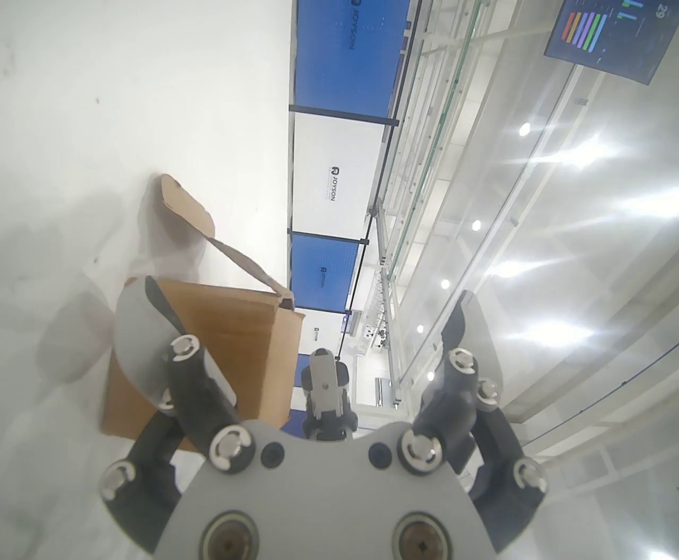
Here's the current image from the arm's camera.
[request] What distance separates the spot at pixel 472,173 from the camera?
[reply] 5.66 m.
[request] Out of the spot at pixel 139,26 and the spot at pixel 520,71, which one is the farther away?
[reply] The spot at pixel 520,71.
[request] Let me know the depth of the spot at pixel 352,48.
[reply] 2.20 m.
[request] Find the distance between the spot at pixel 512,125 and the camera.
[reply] 4.55 m.
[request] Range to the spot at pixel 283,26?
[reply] 0.30 m.
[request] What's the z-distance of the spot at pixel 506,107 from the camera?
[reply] 4.58 m.
